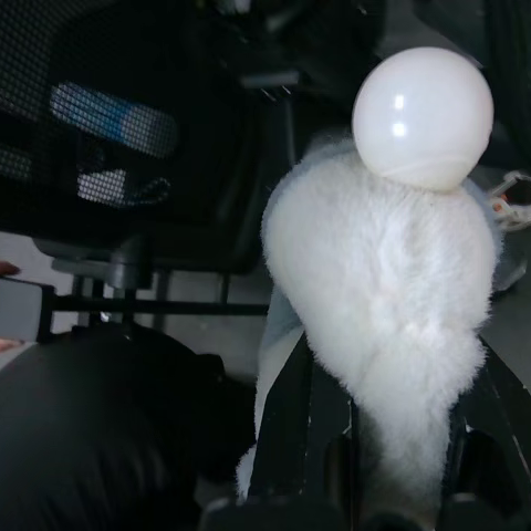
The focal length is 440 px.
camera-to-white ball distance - 2.5 inches.
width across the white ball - 0.9 inches.
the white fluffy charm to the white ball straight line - 1.0 inches.
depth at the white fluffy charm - 2.6 inches.
